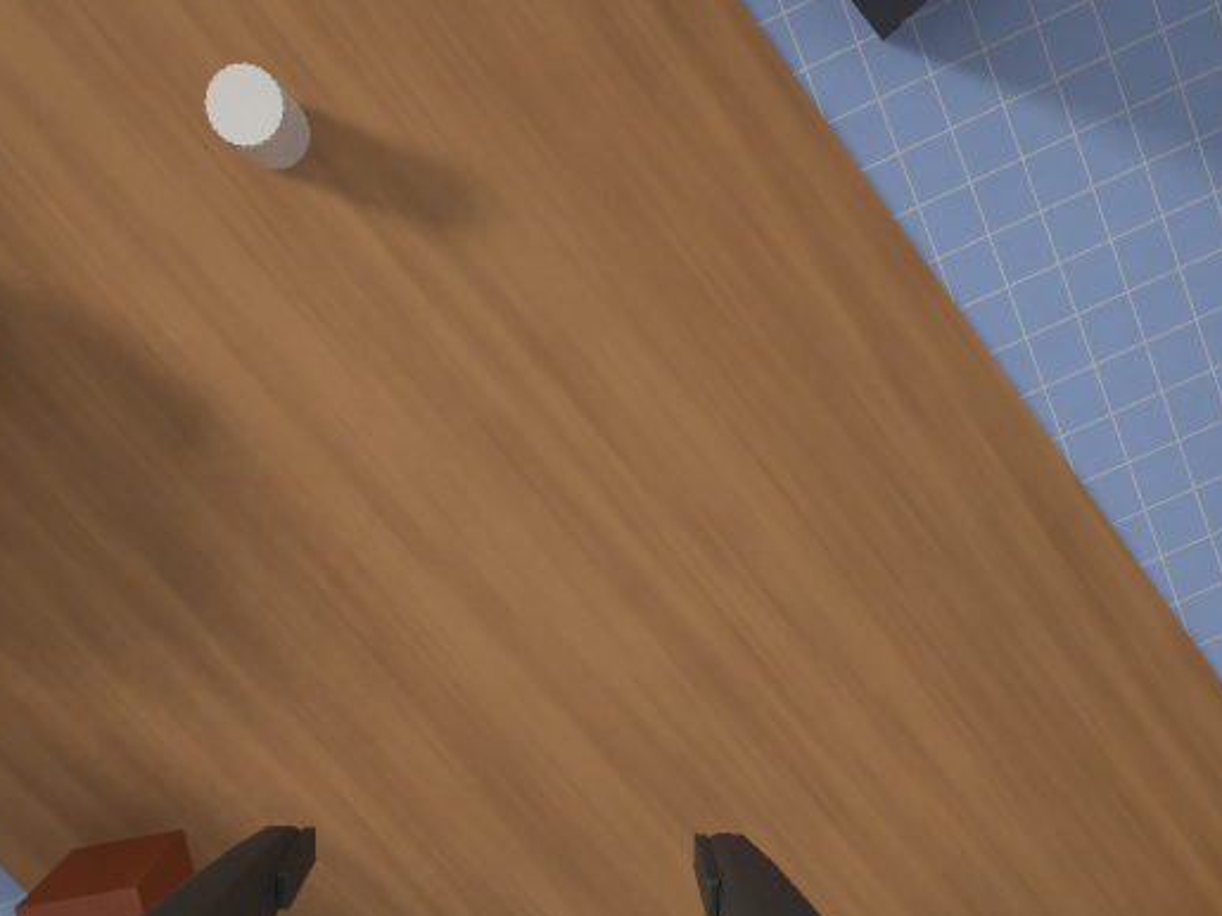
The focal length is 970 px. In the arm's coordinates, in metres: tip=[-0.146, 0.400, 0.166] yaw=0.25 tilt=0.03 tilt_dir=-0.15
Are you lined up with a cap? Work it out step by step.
Cap: pixel (257, 117)
Spot straight below the gripper: (521, 670)
Gap right in the picture ≈ -0.055 m
Gap up in the picture ≈ 0.127 m
Picture right, in the arm's axes = (cos(yaw), sin(yaw)) = (cos(0.25), sin(0.25)) = (0.969, 0.247)
Picture up, in the arm's axes = (-sin(yaw), cos(yaw)) = (-0.247, 0.969)
Move = gap right * picture right + gap up * picture up = -0.055 * (0.969, 0.247) + 0.127 * (-0.247, 0.969) = (-0.085, 0.109) m
New position = tip + move = (-0.146, 0.400) + (-0.085, 0.109) = (-0.231, 0.509) m
Length of the move = sqrt((-0.085)^2 + 0.109^2) = 0.138 m
Lined up (within 0.02 m)? 0.138 >= 0.02, so no
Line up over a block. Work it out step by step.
Block: pixel (96, 900)
Spot straight below the gripper: (521, 670)
Gap right in the picture ≈ -0.099 m
Gap up in the picture ≈ -0.047 m
Picture right, in the arm's axes = (cos(yaw), sin(yaw)) = (cos(0.25), sin(0.25)) = (0.969, 0.247)
Picture up, in the arm's axes = (-sin(yaw), cos(yaw)) = (-0.247, 0.969)
Move = gap right * picture right + gap up * picture up = -0.099 * (0.969, 0.247) + (-0.047) * (-0.247, 0.969) = (-0.084, -0.070) m
New position = tip + move = (-0.146, 0.400) + (-0.084, -0.070) = (-0.230, 0.330) m
Length of the move = sqrt((-0.084)^2 + (-0.070)^2) = 0.109 m
Lined up before moving (within 0.02 m)? 0.109 >= 0.02, so no
